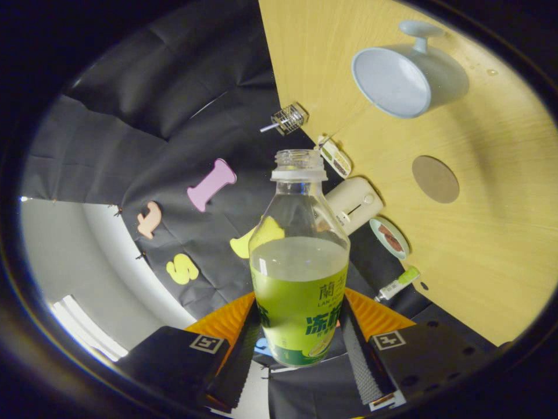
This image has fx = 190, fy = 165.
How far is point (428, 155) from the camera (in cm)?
20.9
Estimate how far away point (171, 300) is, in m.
0.999
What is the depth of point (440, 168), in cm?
20.0
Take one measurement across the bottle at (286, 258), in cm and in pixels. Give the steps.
True size ~ 5.5 cm
Opposite edges: (249, 258), (348, 258)
Size in the image = 348 - 249 = 99 px
